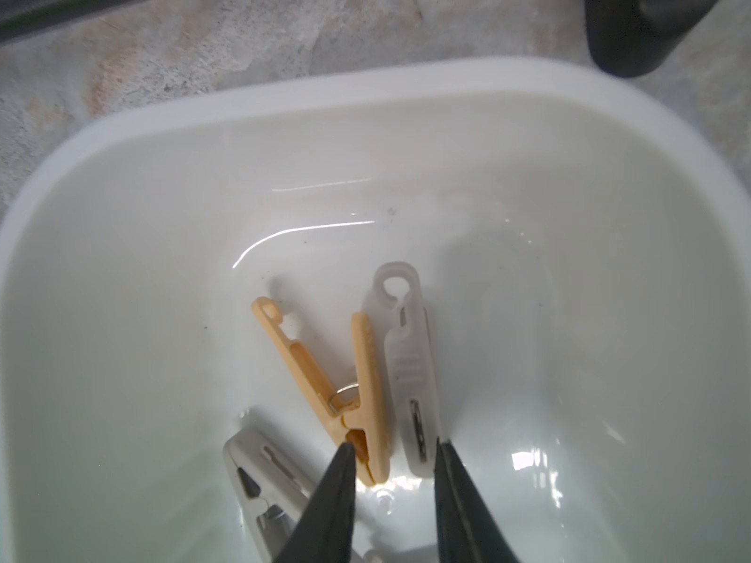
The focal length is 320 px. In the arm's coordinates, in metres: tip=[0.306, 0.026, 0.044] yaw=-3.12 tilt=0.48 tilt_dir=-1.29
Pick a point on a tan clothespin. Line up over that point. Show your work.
Tan clothespin: pixel (372, 413)
Where the gripper would land: (409, 440)
Error right in the picture ≈ -0.014 m
Error up in the picture ≈ 0.006 m
Picture right, in the arm's axes = (cos(yaw), sin(yaw)) = (cos(-3.12), sin(-3.12)) = (-1.000, -0.022)
Picture up, in the arm's axes = (-sin(yaw), cos(yaw)) = (0.022, -1.000)
Move = error right · picture right + error up · picture up = -0.014 · (-1.000, -0.022) + 0.006 · (0.022, -1.000) = (0.014, -0.006) m
New position = tip + move = (0.306, 0.026) + (0.014, -0.006) = (0.320, 0.020) m
Distance to move = √(0.014² + (-0.006)²) = 0.015 m
Lined up to begin with (within 0.02 m)? 0.015 < 0.02, so yes
